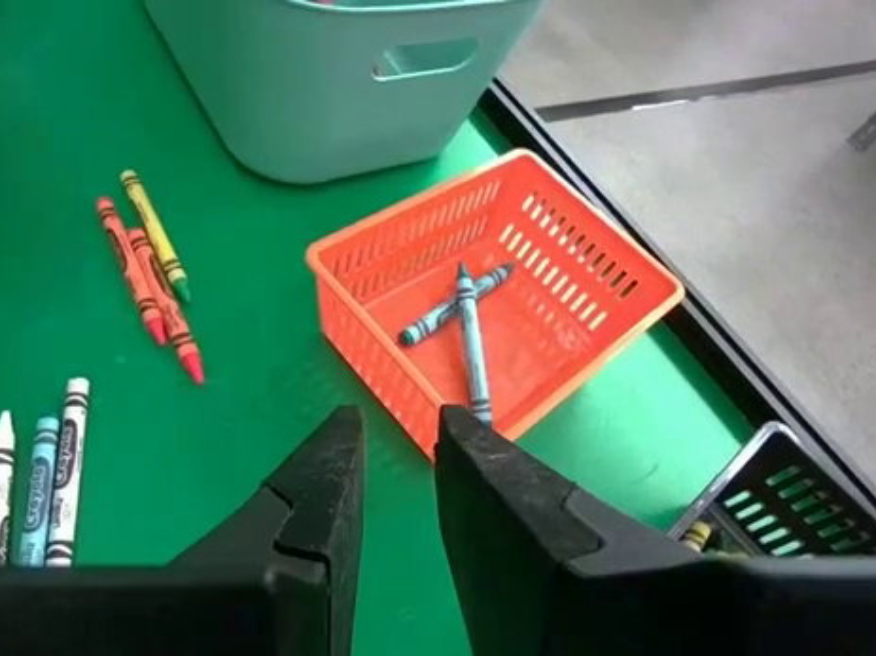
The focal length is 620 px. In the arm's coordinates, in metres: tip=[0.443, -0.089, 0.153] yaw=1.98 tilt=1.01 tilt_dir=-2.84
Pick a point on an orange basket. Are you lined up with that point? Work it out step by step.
Orange basket: pixel (589, 292)
Going straight down, the gripper lands at: (311, 622)
Offset right in the image: about 0.139 m
Offset up in the image: about 0.163 m
Image right, in the arm's axes = (cos(yaw), sin(yaw)) = (cos(1.98), sin(1.98)) = (-0.398, 0.917)
Image up, in the arm's axes = (-sin(yaw), cos(yaw)) = (-0.917, -0.398)
Move = offset right * image right + offset up * image up = 0.139 * (-0.398, 0.917) + 0.163 * (-0.917, -0.398) = (-0.205, 0.063) m
Goal = tip + move = (0.443, -0.089) + (-0.205, 0.063) = (0.238, -0.026) m
Length of the move = sqrt((-0.205)^2 + 0.063^2) = 0.214 m
Lined up (within 0.02 m)? 0.214 >= 0.02, so no
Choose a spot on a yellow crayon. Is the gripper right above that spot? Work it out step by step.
Yellow crayon: pixel (173, 267)
Going straight down, the gripper lands at: (311, 622)
Offset right in the image: about -0.076 m
Offset up in the image: about 0.154 m
Image right, in the arm's axes = (cos(yaw), sin(yaw)) = (cos(1.98), sin(1.98)) = (-0.398, 0.917)
Image up, in the arm's axes = (-sin(yaw), cos(yaw)) = (-0.917, -0.398)
Move = offset right * image right + offset up * image up = -0.076 * (-0.398, 0.917) + 0.154 * (-0.917, -0.398) = (-0.111, -0.131) m
Goal = tip + move = (0.443, -0.089) + (-0.111, -0.131) = (0.332, -0.220) m
Length of the move = sqrt((-0.111)^2 + (-0.131)^2) = 0.172 m
Lined up (within 0.02 m)? 0.172 >= 0.02, so no
